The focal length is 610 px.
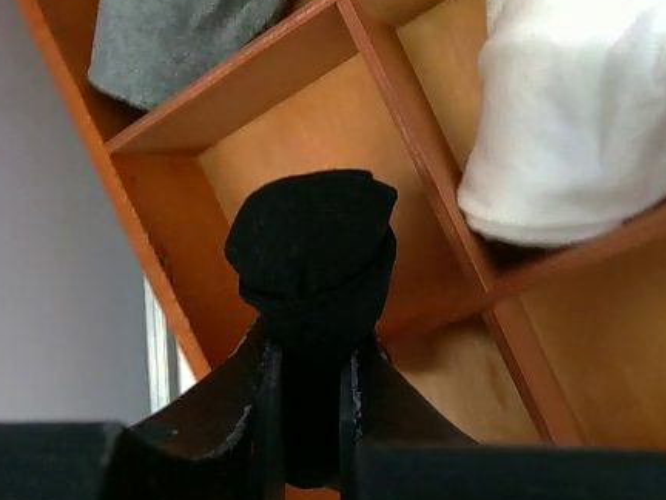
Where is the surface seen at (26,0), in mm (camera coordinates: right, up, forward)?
(-92, 75, 181)

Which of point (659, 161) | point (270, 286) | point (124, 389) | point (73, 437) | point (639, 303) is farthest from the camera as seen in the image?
point (124, 389)

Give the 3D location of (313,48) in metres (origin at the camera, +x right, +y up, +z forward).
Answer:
(-0.005, 0.057, 0.170)

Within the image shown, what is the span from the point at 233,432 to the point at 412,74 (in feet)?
0.447

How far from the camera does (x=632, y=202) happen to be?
0.145 meters

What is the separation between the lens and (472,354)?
0.194 meters

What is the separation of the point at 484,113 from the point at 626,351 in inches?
3.32

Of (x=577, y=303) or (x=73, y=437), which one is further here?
(x=577, y=303)

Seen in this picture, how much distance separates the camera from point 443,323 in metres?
0.151

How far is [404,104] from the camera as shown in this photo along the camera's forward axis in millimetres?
152

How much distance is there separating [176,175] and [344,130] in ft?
0.192

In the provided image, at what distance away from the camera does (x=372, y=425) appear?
3.12 inches

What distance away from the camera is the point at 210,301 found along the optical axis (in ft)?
0.625

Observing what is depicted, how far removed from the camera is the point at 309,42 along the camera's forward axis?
6.50 inches

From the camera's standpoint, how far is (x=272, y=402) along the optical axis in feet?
0.291

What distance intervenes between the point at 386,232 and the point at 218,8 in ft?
0.334

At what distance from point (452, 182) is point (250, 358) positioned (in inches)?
3.35

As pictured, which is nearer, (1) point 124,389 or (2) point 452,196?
(2) point 452,196

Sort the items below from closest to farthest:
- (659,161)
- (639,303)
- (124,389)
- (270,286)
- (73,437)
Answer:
(73,437), (270,286), (659,161), (639,303), (124,389)

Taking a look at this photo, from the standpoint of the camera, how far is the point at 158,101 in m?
0.174

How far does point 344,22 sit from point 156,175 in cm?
7.7

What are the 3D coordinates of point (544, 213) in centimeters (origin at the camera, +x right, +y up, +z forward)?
(5.2, 0.9, 14.6)

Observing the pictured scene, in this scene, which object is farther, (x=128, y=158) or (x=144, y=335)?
(x=144, y=335)
